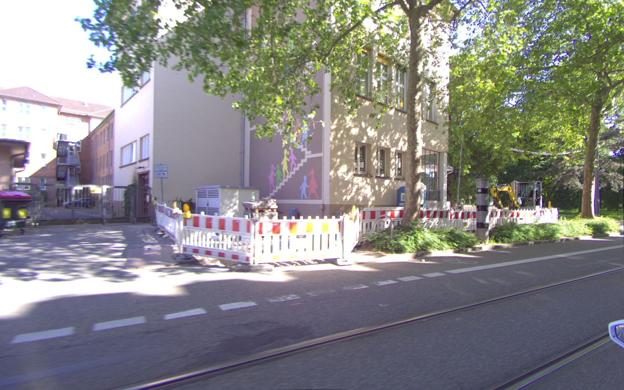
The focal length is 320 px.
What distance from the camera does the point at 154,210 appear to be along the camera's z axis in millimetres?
14181

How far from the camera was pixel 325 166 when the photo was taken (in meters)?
14.5

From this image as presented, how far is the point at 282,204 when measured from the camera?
16889 mm

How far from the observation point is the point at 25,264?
22.2ft

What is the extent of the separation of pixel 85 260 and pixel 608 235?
2000 cm

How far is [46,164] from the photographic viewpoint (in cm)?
5864

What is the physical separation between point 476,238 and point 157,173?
14597 mm

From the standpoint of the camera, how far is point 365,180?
16245mm

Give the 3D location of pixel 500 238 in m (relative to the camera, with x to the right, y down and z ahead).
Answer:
(6.95, 1.47, 11.95)

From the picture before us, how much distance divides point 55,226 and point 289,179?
408 inches

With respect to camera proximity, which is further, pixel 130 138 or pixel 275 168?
pixel 130 138

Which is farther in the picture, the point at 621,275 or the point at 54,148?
the point at 54,148

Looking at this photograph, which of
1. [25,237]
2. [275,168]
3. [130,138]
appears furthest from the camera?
[130,138]

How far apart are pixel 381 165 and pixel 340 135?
13.1 feet

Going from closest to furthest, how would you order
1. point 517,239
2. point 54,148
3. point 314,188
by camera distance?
point 517,239 < point 314,188 < point 54,148

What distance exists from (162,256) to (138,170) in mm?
12049

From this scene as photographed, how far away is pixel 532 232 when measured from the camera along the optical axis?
12.8 metres

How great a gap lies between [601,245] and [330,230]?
33.5 ft

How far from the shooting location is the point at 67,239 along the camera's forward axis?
10.1m

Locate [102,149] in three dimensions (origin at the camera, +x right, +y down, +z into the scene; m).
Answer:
(-36.75, -7.94, 55.55)

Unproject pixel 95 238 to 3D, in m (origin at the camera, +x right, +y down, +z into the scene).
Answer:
(-7.12, 1.29, 10.39)

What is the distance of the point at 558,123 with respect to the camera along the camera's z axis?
21.9 m

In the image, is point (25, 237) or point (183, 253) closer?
point (183, 253)
